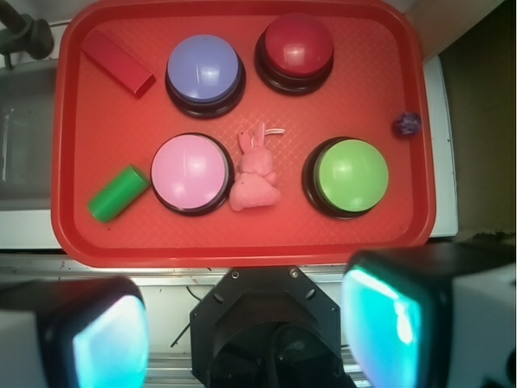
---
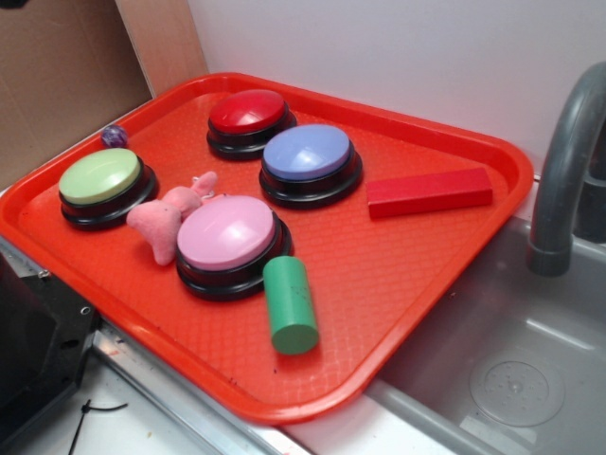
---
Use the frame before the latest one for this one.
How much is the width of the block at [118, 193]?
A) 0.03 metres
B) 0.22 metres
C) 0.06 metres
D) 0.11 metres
A) 0.03 metres
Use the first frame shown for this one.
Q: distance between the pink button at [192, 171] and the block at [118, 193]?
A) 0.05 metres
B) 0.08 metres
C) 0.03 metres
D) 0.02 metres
B) 0.08 metres
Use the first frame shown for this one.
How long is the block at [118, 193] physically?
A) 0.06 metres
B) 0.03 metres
A) 0.06 metres
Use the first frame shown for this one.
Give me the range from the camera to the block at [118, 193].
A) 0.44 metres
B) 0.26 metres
B) 0.26 metres
